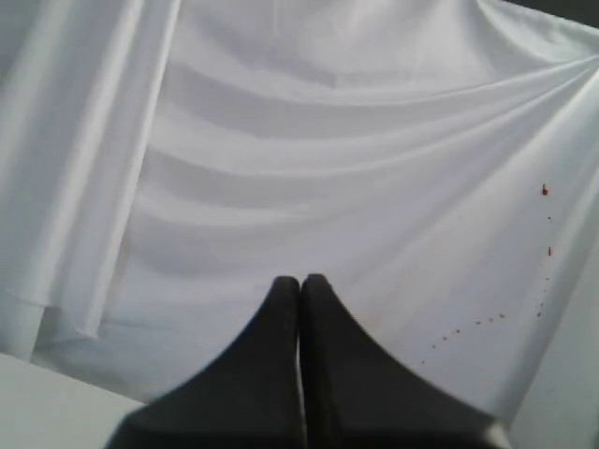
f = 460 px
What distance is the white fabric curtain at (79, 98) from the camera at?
about 75.2 cm

